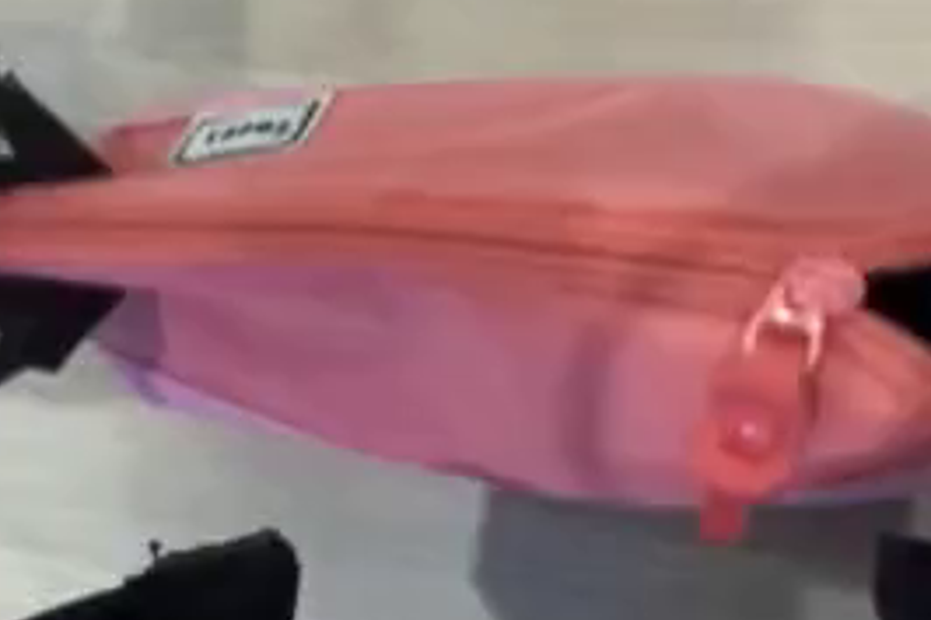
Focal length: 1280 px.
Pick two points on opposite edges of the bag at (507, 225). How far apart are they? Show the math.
Actual size ≈ 8.5 cm
Edge pixels: (450, 472), (541, 80)
Apparent size = sqrt((541 - 450)^2 + (472 - 80)^2) = 402 px
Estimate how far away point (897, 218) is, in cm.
20.5
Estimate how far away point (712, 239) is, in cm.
21.2
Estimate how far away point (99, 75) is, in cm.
33.8
